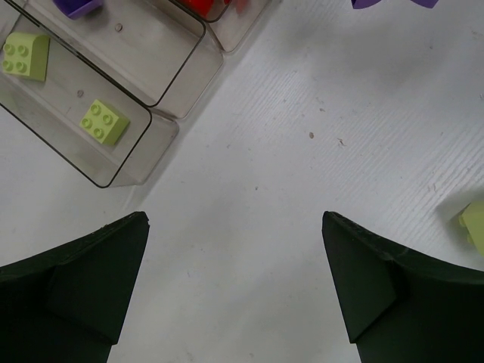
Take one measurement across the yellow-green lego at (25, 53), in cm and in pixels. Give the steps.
Real span: about 4.4 cm
Edge pixels: (23, 76), (27, 33)
Span in pixels = sqrt((27 - 23)^2 + (76 - 33)^2) = 43 px
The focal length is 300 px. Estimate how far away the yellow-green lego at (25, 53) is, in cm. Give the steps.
Distance from the camera = focal length * real span / span in pixels = 300 * 4.4 / 43 = 30.7 cm
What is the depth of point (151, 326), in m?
0.306
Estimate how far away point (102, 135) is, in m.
0.282
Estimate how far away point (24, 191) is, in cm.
32.5
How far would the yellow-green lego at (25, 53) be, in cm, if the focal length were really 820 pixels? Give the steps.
Distance from the camera = focal length * real span / span in pixels = 820 * 4.4 / 43 = 83.9 cm
